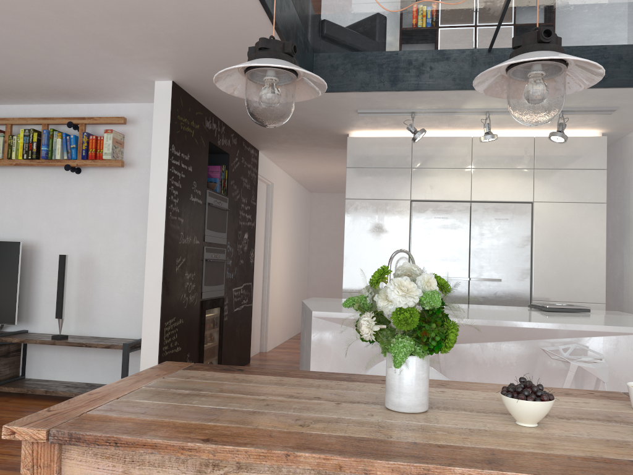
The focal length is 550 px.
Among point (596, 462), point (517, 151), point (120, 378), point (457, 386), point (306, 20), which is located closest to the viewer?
point (596, 462)

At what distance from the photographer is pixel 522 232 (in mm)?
5117

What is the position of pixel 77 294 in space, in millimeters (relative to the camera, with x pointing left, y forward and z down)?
(2063, 4734, 494)

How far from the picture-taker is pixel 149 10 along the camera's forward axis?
297cm

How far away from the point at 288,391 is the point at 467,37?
304 cm

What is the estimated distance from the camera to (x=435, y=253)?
5.23 m

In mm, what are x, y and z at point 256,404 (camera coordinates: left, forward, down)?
(181, 1645, 502)

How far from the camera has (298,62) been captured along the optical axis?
12.0ft

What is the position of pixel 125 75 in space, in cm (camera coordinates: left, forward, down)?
(141, 403, -119)

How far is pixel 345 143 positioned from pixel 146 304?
292 centimetres

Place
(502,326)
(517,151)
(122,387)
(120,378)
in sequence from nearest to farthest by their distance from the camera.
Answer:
(122,387) → (502,326) → (120,378) → (517,151)

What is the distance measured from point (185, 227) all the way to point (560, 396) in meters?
3.22

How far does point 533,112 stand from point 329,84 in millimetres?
2786

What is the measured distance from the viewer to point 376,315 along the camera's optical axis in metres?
1.66

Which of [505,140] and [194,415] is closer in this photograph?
[194,415]

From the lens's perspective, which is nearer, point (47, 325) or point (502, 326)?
point (502, 326)

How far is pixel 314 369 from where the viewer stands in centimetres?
343

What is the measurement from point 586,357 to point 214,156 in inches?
150

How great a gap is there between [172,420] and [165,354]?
9.21ft

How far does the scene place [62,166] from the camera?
4690 millimetres

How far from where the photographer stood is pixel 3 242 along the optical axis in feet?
15.3

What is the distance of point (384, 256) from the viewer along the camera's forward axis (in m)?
5.30

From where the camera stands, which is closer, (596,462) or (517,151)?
(596,462)
